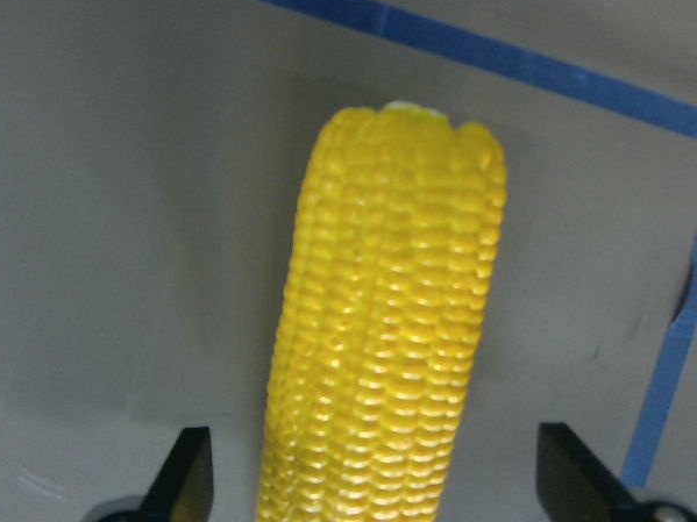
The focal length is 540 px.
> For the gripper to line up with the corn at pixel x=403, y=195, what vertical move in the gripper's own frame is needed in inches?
Estimate: 2.9 inches up.
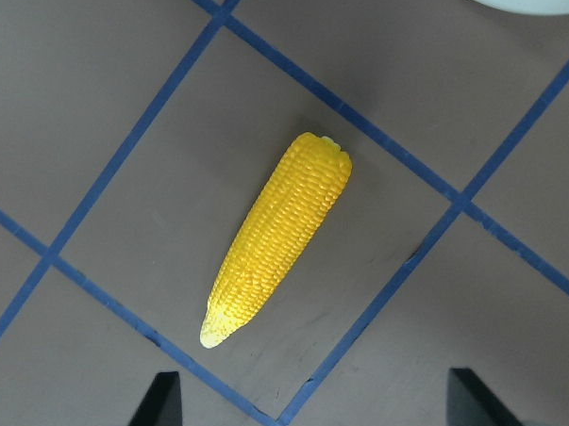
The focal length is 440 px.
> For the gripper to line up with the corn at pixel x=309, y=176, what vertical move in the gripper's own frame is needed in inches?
Estimate: 2.9 inches up.
